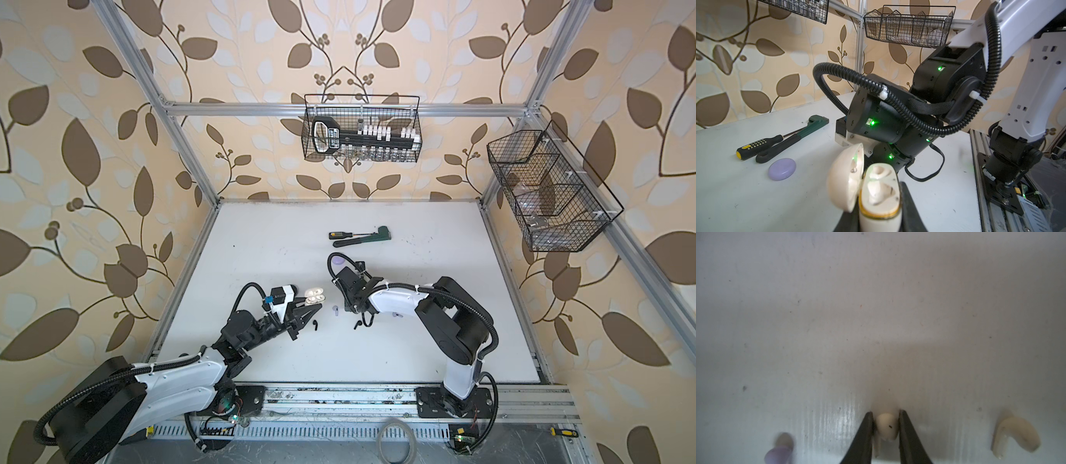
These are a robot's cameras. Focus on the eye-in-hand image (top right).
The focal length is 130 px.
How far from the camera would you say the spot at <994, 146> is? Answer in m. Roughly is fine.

The spot at <994, 146> sits about 0.33 m away.

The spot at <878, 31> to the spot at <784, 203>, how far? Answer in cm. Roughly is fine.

I get 77 cm.

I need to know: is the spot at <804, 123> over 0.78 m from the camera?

no

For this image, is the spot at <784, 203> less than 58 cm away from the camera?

yes

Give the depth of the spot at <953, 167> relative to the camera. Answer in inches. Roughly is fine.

15 in or so.

